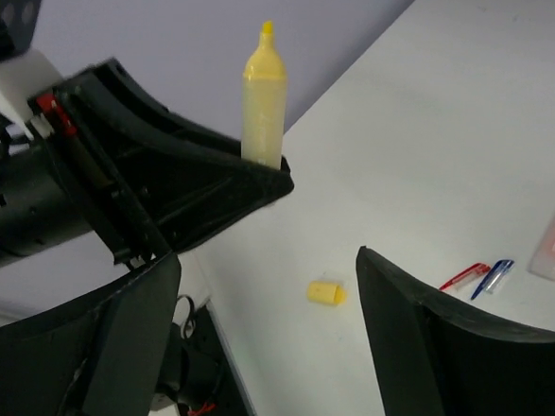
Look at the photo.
Operator: Of point <543, 57> and the stick at pixel <262, 94>, which lies nearer to the camera?
Robot: the stick at pixel <262, 94>
Operator: Is it point <16, 362> or point <453, 263> that's closer to the camera?
Robot: point <16, 362>
Operator: Find the depth of the yellow cap at pixel <325, 293>. In centimeters, please.
Robot: 42.7 centimetres
Operator: What is the distance between the camera and point <45, 61> (centimeters)?
Robot: 17.9 centimetres
Operator: How far do you reckon point <16, 362> is from the stick at pixel <262, 94> (centimeters)?
Robot: 15.9 centimetres
Operator: distance from the yellow cap at pixel <325, 293> to point <45, 61> (centimeters)?
Robot: 34.3 centimetres
Operator: Verify: point <553, 116> has smaller depth from the camera than point <231, 365>.
Robot: yes
Operator: camera to point <261, 187> distance pls
In centimeters, please.
Robot: 21.4 centimetres
